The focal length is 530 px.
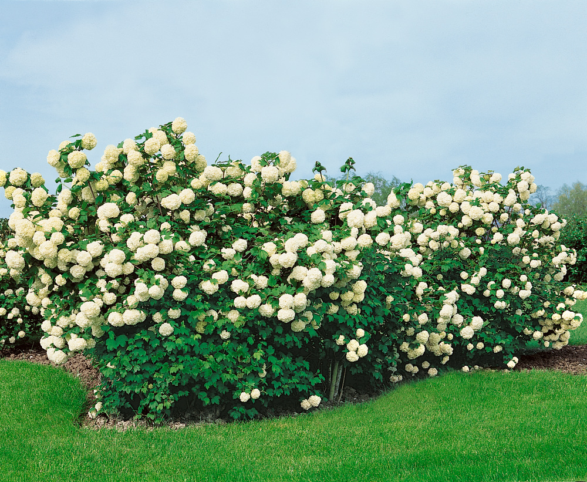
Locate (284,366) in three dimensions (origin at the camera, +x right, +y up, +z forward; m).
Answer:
(-0.09, -1.26, 5.38)

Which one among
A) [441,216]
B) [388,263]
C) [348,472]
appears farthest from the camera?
[441,216]

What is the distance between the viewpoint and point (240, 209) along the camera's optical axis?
18.0ft

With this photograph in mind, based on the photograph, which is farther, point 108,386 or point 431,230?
point 431,230

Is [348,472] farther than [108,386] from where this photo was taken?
No

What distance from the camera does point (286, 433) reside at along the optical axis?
506 centimetres

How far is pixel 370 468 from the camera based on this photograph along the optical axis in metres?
4.31

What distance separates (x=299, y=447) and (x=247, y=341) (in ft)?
3.62

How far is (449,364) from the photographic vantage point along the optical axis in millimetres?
7441

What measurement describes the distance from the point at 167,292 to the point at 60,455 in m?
1.71

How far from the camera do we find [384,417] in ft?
18.0

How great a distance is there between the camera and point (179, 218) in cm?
546

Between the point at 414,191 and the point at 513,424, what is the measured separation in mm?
2960

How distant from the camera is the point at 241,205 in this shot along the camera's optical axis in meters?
5.52

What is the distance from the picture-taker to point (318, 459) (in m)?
4.45

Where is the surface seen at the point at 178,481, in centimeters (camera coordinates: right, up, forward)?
(-90, -187, 414)

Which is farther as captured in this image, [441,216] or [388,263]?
[441,216]

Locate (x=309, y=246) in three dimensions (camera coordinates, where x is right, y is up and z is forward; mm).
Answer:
(154, -56, 5082)

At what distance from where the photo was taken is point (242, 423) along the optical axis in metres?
5.38

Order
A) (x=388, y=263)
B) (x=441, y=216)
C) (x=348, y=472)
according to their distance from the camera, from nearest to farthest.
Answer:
(x=348, y=472)
(x=388, y=263)
(x=441, y=216)

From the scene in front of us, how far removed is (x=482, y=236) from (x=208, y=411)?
14.8 feet

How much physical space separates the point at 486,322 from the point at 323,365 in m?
2.54

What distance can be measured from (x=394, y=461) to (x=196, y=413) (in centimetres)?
217
